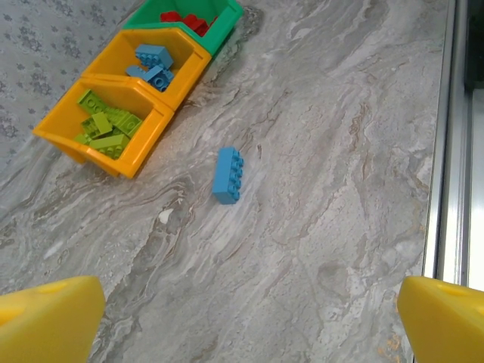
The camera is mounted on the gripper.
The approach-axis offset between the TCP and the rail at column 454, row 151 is 0.227 m.
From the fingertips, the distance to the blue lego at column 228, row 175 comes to 0.258 m.
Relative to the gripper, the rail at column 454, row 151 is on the right.
